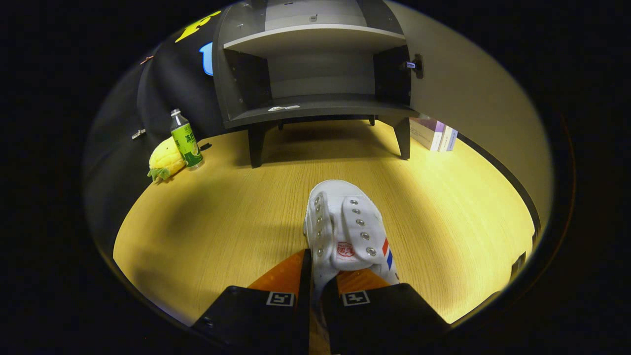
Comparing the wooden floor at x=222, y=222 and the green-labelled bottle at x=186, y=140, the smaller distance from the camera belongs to the wooden floor.
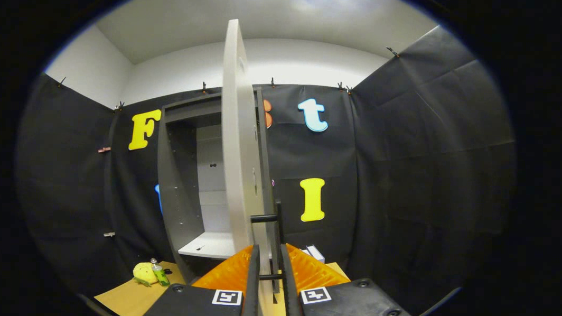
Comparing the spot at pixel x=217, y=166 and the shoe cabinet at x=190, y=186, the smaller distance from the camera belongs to the shoe cabinet at x=190, y=186.
